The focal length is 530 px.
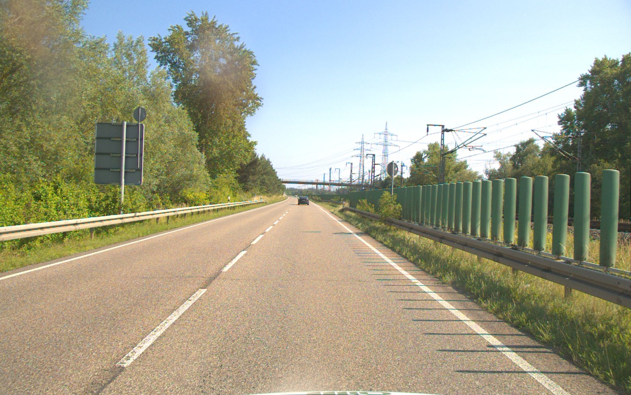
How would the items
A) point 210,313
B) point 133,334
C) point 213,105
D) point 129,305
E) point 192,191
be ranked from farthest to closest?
point 213,105 → point 192,191 → point 129,305 → point 210,313 → point 133,334

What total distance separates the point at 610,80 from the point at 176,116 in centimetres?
6268

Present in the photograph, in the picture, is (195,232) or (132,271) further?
(195,232)

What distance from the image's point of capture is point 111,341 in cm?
557

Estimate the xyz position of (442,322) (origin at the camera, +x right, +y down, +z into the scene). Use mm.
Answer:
(1521, 1518, 6621)

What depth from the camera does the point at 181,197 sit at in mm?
42342

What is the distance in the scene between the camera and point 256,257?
1317cm

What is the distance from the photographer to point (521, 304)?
7.12 meters

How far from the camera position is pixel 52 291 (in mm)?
8374

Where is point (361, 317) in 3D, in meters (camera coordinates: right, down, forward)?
(0.53, 1.50, 6.81)

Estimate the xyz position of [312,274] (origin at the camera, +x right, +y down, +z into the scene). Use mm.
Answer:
(-171, 1510, 10495)

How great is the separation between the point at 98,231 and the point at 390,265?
461 inches

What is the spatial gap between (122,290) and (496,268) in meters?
6.98

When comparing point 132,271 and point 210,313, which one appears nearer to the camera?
point 210,313

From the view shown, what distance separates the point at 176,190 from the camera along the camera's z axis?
49.9 m

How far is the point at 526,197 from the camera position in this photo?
31.3 ft

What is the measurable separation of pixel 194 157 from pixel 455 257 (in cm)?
4114

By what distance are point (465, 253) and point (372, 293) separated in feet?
16.3

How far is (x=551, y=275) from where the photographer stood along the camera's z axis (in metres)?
7.66

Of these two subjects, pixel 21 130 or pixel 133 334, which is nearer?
pixel 133 334

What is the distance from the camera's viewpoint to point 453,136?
49.8 meters

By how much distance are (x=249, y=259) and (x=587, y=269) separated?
7.83 meters

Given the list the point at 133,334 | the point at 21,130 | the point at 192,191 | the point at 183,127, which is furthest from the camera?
the point at 183,127
